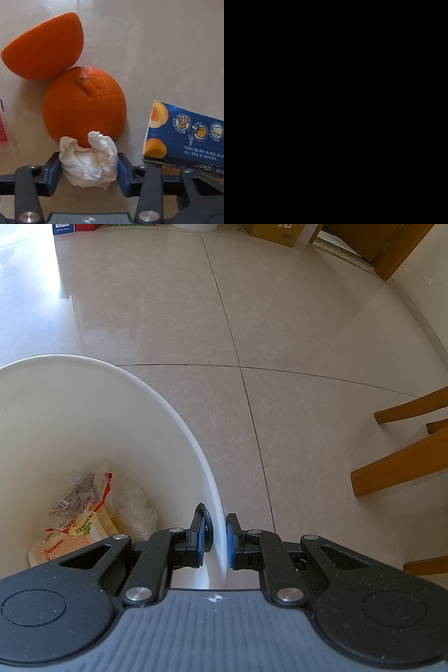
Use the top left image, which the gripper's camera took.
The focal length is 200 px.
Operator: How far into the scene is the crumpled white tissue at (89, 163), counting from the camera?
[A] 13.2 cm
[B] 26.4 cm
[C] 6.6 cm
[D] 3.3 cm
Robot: A
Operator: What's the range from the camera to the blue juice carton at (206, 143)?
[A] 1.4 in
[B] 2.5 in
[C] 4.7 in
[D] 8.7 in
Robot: C
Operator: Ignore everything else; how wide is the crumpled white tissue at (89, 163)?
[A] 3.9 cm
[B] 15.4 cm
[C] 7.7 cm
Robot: A
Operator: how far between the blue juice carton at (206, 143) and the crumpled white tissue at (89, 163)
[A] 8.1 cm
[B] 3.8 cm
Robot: A
